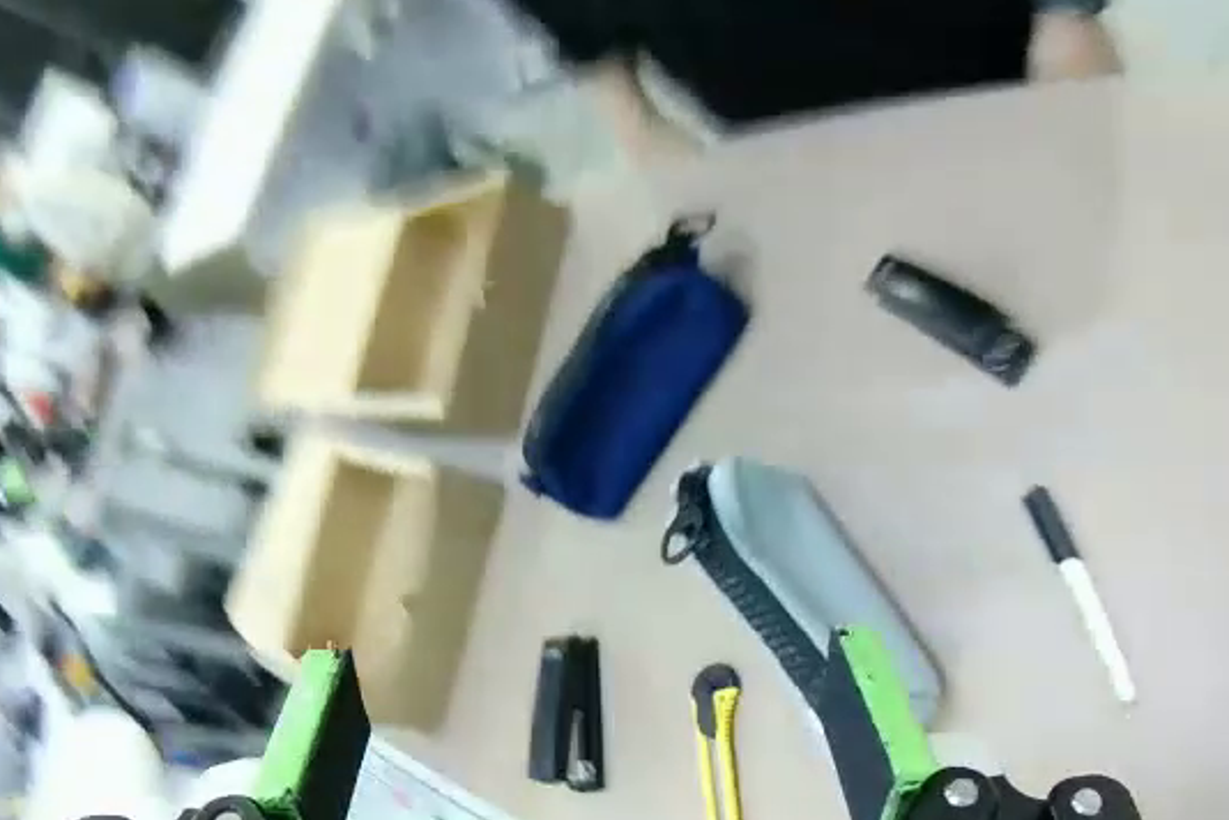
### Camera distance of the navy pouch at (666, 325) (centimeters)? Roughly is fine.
About 60 centimeters.

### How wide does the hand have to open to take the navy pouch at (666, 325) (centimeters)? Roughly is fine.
About 10 centimeters.

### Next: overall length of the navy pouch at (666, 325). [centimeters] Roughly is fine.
About 20 centimeters.

